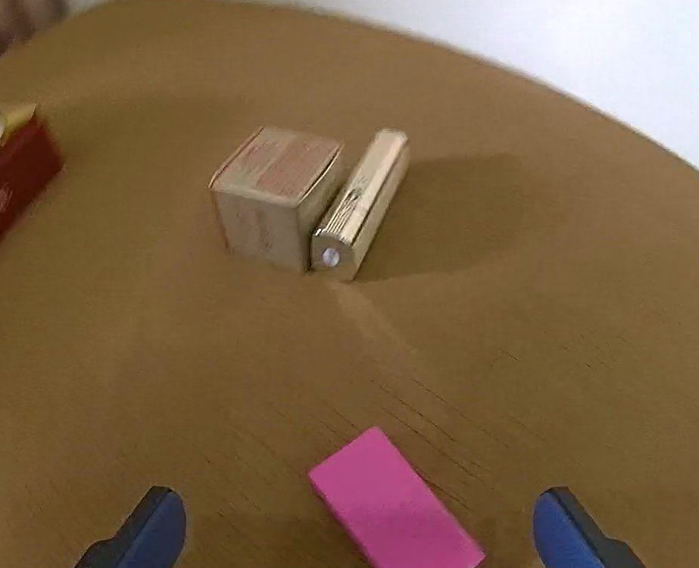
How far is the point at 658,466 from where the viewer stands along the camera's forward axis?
0.543 feet

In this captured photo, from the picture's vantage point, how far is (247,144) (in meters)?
0.217

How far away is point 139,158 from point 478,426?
0.871 ft

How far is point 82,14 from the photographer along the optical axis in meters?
0.524

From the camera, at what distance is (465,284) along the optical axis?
0.728 feet

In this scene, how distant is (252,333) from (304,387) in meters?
0.036

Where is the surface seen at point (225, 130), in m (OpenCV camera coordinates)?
(-0.084, -0.106, 0.300)

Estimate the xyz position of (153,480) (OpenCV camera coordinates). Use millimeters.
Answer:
(-82, 78, 167)

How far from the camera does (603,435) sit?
6.92 inches

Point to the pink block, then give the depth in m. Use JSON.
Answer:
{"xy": [397, 529], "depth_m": 0.135}

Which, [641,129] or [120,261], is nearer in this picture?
[120,261]

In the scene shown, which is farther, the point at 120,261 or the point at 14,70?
the point at 14,70

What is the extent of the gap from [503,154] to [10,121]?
0.339 meters

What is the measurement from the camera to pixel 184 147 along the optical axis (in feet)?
0.956

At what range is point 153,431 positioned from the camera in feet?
0.589

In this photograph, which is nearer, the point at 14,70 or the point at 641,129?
the point at 641,129

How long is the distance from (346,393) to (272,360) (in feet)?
0.117

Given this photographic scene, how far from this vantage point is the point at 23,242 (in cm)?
25.0
